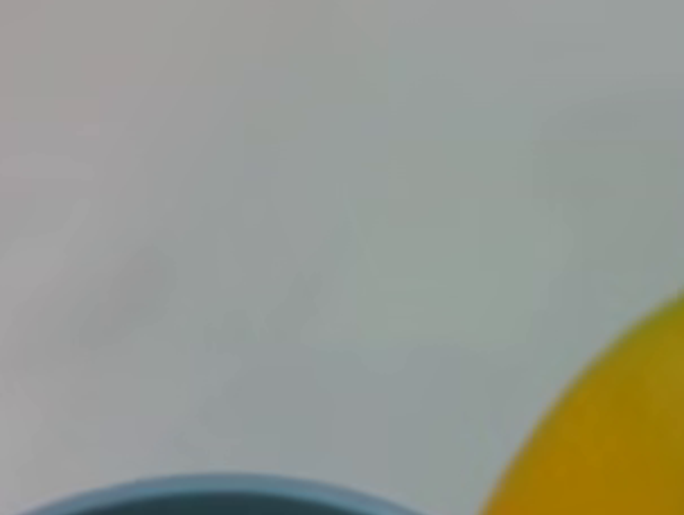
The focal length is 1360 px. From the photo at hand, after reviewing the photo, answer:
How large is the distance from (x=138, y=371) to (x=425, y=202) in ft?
0.311

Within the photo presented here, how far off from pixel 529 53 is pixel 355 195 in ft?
0.213

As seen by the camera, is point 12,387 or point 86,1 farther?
point 86,1

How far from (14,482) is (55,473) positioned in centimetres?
1.3

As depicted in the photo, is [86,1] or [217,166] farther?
[86,1]

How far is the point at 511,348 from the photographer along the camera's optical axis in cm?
33.6

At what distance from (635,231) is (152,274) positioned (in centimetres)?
14.9

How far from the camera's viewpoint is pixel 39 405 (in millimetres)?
400

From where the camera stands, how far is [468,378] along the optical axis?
0.337 metres

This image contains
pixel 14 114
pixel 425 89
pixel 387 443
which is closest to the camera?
pixel 387 443

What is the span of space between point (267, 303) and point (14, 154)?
141 millimetres

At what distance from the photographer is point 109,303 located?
0.413 m

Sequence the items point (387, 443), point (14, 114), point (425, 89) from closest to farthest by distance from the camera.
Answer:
point (387, 443)
point (425, 89)
point (14, 114)

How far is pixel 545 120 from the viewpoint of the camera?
0.377 m

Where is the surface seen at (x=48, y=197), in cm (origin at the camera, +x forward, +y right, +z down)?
(45.8, -9.7, -2.0)

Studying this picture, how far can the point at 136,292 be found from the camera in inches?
16.17

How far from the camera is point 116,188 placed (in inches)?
17.49

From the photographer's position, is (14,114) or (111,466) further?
(14,114)

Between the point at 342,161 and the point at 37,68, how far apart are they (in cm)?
15.3

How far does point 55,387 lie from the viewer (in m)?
0.402

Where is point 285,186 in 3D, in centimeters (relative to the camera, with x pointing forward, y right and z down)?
(40.9, -1.7, -2.1)

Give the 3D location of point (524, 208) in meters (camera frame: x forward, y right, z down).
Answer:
(0.362, 0.049, -0.013)

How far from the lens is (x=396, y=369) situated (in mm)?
348
